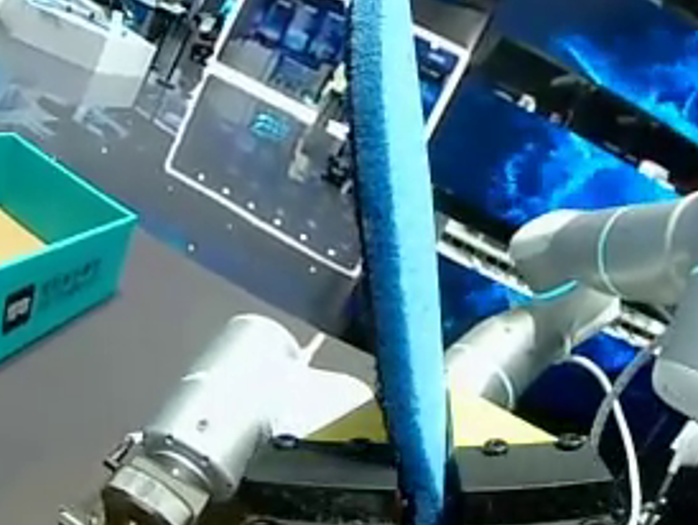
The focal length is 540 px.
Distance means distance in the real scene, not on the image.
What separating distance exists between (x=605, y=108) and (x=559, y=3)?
0.519m

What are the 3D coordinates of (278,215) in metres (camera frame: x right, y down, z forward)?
(-0.583, -0.378, 4.440)

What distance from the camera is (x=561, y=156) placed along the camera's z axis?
7.102ft

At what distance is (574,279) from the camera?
22.94 inches

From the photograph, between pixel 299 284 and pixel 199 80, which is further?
pixel 199 80

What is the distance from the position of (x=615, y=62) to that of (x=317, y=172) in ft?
13.363

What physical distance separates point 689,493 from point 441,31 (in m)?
5.595

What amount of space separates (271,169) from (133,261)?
4631 mm

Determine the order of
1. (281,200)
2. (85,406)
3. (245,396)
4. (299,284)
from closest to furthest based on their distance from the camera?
(245,396) < (85,406) < (299,284) < (281,200)

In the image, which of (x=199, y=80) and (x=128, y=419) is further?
(x=199, y=80)

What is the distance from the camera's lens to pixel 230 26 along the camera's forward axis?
589.7 centimetres

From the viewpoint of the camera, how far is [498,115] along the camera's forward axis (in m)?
2.207

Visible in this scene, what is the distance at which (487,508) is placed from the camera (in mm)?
79

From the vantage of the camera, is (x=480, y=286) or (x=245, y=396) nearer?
(x=245, y=396)

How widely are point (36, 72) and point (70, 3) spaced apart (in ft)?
4.222

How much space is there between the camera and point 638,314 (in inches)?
87.21

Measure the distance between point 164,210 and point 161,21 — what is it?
11.738 feet

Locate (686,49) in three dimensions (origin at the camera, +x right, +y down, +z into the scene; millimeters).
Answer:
(1439, -904, 1864)

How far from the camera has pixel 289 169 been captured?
5.637 meters

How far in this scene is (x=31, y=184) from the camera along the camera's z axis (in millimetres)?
790

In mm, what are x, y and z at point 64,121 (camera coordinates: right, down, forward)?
(-2307, -1013, 3770)

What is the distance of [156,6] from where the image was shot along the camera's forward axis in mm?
5606

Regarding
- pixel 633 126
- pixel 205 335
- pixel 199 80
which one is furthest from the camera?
pixel 199 80
